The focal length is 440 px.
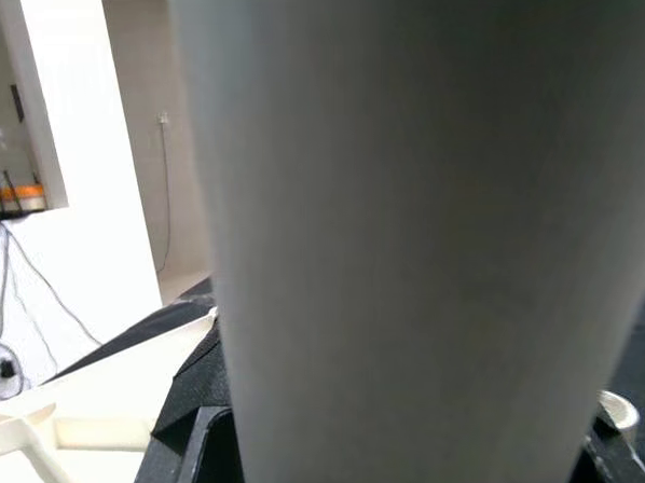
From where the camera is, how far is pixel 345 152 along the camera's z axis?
0.141 ft

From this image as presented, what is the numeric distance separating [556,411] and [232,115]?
2.13 inches

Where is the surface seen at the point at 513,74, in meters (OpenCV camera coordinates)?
(0.017, -0.015, 0.038)

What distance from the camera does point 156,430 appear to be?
0.06 meters

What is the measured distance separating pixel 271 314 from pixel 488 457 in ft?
0.11

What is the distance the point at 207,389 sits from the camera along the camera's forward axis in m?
0.07

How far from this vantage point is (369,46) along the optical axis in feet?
0.13

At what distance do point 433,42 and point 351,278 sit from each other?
2.5cm

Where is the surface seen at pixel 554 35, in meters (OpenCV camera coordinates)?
(0.020, -0.018, 0.037)

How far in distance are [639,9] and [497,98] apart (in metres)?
0.01

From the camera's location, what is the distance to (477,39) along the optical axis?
3.8 cm

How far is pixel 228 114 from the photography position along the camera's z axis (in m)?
0.05

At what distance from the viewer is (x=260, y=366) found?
0.06 m

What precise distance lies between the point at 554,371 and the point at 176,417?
53 millimetres

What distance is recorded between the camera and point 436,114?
0.131 feet

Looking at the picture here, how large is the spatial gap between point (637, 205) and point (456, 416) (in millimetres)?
32

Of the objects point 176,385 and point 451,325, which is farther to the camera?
point 176,385

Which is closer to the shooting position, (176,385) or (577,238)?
(577,238)

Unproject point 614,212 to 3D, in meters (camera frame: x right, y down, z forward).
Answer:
(0.031, -0.003, 0.045)

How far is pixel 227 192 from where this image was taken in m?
0.05
